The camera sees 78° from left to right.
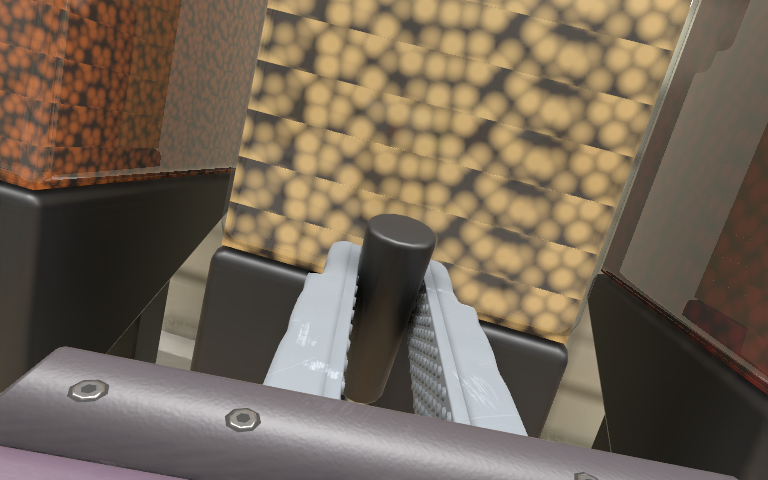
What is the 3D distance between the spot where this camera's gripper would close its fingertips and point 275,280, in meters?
0.065

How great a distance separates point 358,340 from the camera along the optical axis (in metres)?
0.165

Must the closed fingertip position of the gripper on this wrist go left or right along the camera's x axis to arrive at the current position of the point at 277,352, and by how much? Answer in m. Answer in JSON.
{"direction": "left", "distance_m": 0.022}

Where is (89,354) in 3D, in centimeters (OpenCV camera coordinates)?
(-4.4, 1.7, 7.0)

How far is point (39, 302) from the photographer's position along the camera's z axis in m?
0.254

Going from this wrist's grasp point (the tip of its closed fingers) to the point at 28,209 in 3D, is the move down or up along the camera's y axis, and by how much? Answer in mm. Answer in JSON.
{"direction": "up", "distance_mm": 31}

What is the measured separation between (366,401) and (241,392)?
11.5cm

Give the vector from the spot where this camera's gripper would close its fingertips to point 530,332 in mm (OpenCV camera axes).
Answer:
(68, 28, 34)

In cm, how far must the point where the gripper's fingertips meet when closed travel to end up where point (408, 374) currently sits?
6.4

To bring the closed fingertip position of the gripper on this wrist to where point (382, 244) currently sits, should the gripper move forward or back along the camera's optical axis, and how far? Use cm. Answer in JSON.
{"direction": "back", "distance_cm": 4.0}

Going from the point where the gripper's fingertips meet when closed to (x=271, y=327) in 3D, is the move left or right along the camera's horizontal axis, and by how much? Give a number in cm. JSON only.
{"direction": "left", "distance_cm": 5.4}

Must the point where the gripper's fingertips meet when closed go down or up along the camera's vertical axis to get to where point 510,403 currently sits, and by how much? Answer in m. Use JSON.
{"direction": "down", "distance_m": 0.020}

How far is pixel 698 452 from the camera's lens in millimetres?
251

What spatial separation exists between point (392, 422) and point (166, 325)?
0.683 meters

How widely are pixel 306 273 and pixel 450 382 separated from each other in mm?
133

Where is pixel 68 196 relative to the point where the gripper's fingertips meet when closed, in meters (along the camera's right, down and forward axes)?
(-0.171, -0.039, 0.071)

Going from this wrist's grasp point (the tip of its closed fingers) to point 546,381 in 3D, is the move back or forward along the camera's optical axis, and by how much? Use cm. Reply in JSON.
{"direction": "forward", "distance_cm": 3.3}

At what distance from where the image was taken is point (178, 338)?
2.173 ft

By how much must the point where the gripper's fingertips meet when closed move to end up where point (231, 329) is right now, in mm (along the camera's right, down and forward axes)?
(-75, 29, 46)

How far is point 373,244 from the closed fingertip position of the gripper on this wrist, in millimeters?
40
